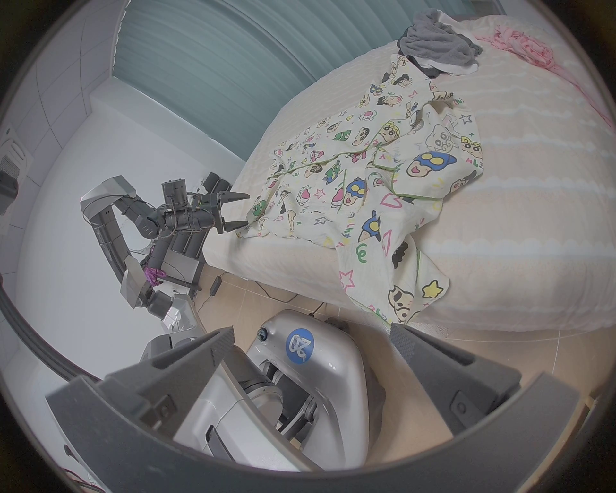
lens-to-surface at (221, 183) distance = 213cm
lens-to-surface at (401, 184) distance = 17cm
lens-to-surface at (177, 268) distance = 191cm
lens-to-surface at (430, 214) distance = 16cm
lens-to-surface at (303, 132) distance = 51cm
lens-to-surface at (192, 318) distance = 38cm
